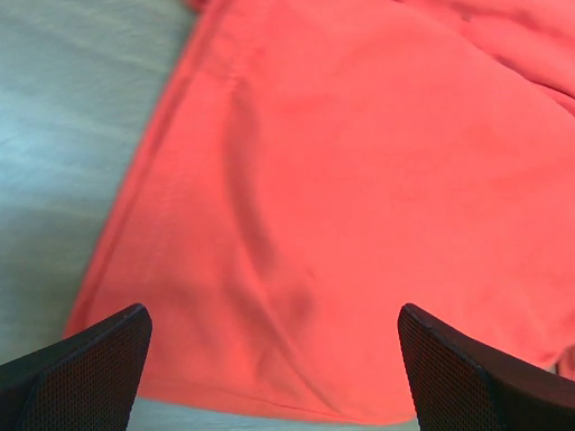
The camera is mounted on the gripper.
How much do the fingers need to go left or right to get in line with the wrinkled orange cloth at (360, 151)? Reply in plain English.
The lateral offset of the wrinkled orange cloth from the gripper fingertips is 0.046 m right.
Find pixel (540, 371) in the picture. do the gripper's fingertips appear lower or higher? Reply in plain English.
The gripper's fingertips are higher in the picture.
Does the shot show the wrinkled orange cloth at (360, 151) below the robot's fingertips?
No.
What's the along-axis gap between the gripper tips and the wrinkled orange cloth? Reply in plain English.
Along the tool axis, the wrinkled orange cloth sits beyond the tool tip by 0.122 m.
